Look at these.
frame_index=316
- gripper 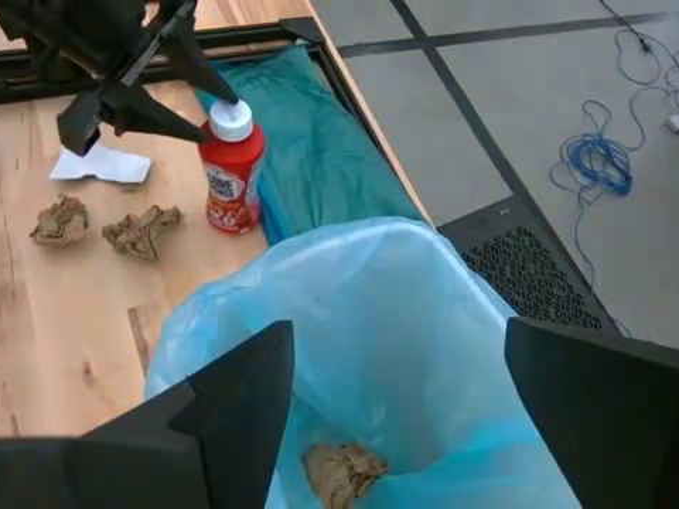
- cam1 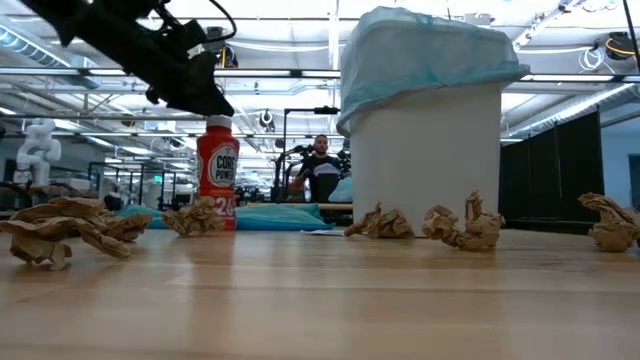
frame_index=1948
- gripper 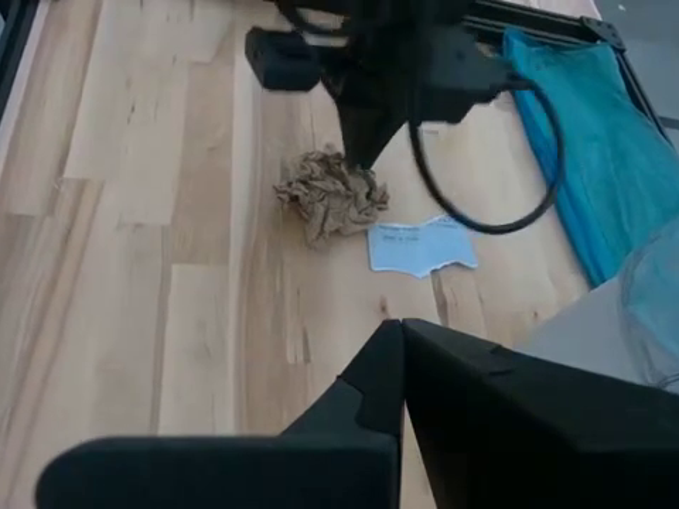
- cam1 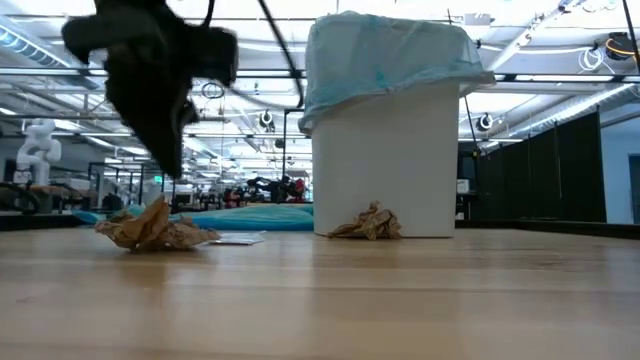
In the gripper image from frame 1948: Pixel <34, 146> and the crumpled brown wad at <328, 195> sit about 10 inches from each other.
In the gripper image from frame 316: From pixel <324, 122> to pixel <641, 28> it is 106 inches.
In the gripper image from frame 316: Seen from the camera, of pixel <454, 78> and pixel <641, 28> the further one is pixel <641, 28>.
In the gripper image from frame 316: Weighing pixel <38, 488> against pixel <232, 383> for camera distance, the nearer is pixel <38, 488>.
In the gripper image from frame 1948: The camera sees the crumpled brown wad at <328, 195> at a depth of 16 inches.
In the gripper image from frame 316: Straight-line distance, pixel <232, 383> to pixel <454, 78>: 84 inches.
